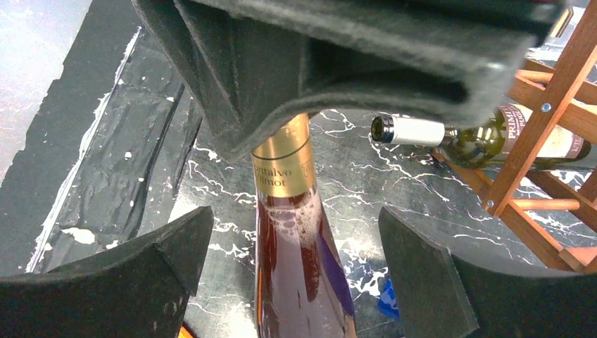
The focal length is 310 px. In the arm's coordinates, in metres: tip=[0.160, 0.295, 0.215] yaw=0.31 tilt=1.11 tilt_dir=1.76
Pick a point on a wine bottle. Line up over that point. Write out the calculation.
Wine bottle: pixel (303, 299)
Going straight down, the gripper lands at: (295, 211)
Gap right in the image ≈ 0.011 m
Gap up in the image ≈ -0.045 m
Image right, in the arm's axes = (cos(yaw), sin(yaw)) = (cos(0.31), sin(0.31)) = (0.952, 0.305)
Image up, in the arm's axes = (-sin(yaw), cos(yaw)) = (-0.305, 0.952)
Move = gap right × image right + gap up × image up = 0.011 × (0.952, 0.305) + (-0.045) × (-0.305, 0.952) = (0.024, -0.039) m
Goal = tip + move = (0.160, 0.295) + (0.024, -0.039) = (0.184, 0.256) m
Distance to move = √(0.024² + (-0.039)²) = 0.046 m
Lined up to begin with (within 0.02 m)? 0.046 ≥ 0.02, so no
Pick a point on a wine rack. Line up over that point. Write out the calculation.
Wine rack: pixel (560, 110)
Going straight down, the gripper lands at: (295, 211)
Gap right in the image ≈ 0.233 m
Gap up in the image ≈ 0.088 m
Image right, in the arm's axes = (cos(yaw), sin(yaw)) = (cos(0.31), sin(0.31)) = (0.952, 0.305)
Image up, in the arm's axes = (-sin(yaw), cos(yaw)) = (-0.305, 0.952)
Move = gap right × image right + gap up × image up = 0.233 × (0.952, 0.305) + 0.088 × (-0.305, 0.952) = (0.195, 0.155) m
Goal = tip + move = (0.160, 0.295) + (0.195, 0.155) = (0.355, 0.450) m
Distance to move = √(0.195² + 0.155²) = 0.249 m
Lined up to begin with (within 0.02 m)? 0.249 ≥ 0.02, so no
